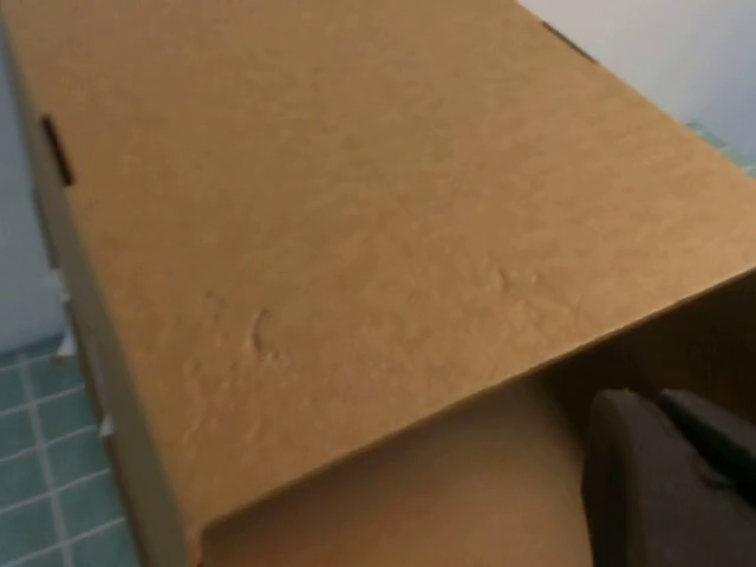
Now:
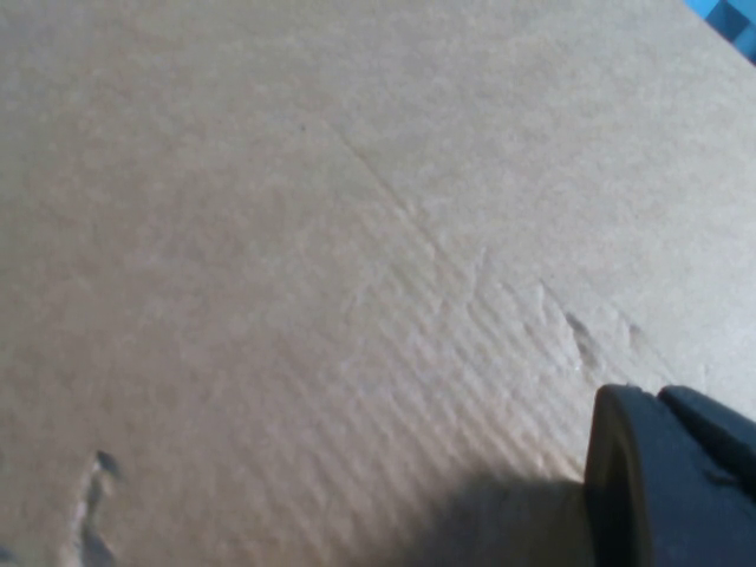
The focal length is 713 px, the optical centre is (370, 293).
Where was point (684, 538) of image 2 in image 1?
on the gripper
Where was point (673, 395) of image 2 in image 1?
on the gripper
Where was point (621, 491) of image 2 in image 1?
on the gripper
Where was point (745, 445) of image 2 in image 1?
on the gripper
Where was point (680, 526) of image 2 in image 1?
on the gripper
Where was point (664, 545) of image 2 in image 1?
on the gripper
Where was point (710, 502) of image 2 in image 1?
on the gripper
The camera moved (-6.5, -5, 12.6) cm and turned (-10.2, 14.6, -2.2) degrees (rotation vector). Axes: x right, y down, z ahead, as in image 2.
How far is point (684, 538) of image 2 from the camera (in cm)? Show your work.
Same point in image 1: it moves with the camera, so can't triangulate
Depth ≈ 7.3 cm
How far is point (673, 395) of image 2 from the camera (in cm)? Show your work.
Same point in image 1: it moves with the camera, so can't triangulate
Depth ≈ 10.8 cm
